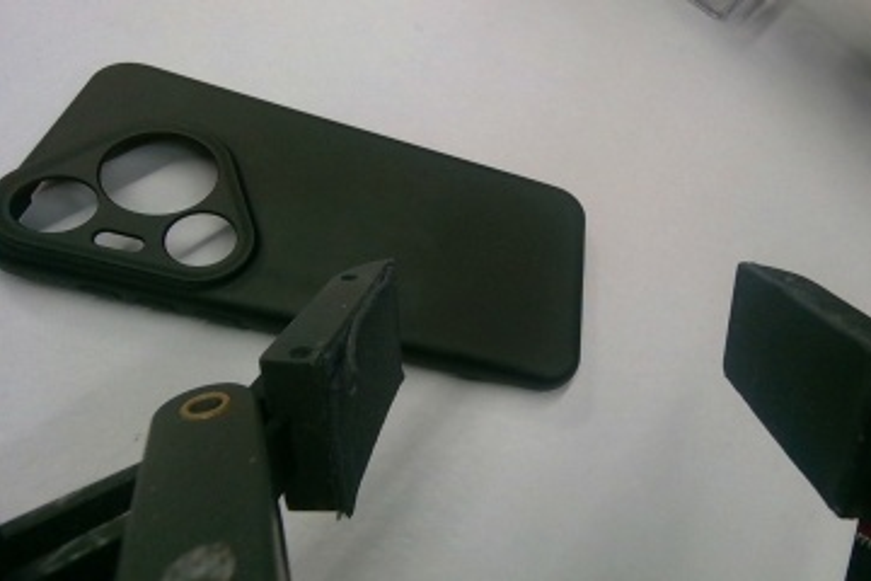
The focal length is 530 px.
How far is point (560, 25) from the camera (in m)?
0.259
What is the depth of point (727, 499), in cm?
16.5
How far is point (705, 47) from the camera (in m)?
0.288
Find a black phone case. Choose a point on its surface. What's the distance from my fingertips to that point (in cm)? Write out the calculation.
Where the fingertips would meet: at (558, 320), depth ≈ 11.2 cm
Black phone case: at (337, 199), depth ≈ 16.3 cm
Ahead = object depth - fingertip depth = 16.3 - 11.2 = 5.1 cm
Right of the fingertips ≈ -6.4 cm
Down from the fingertips ≈ -3.5 cm
Total distance = sqrt(ahead^2 + right^2 + down^2) = sqrt(5.1^2 + (-6.4)^2 + (-3.5)^2) = 8.9 cm
